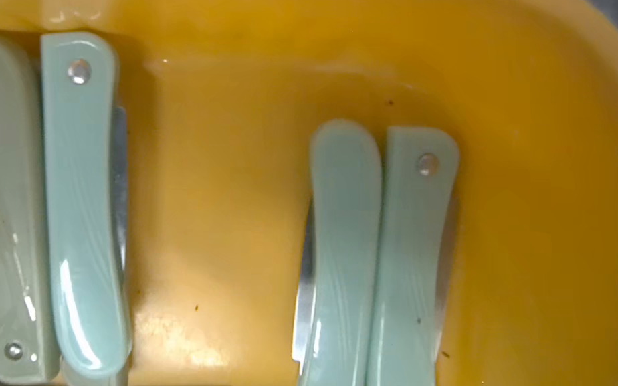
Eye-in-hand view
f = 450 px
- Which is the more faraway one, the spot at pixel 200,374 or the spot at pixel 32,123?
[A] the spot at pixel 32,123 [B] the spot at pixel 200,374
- [B] the spot at pixel 200,374
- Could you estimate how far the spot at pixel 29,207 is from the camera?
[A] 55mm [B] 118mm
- [B] 118mm
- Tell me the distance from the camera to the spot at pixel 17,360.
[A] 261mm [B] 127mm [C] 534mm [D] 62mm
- [B] 127mm
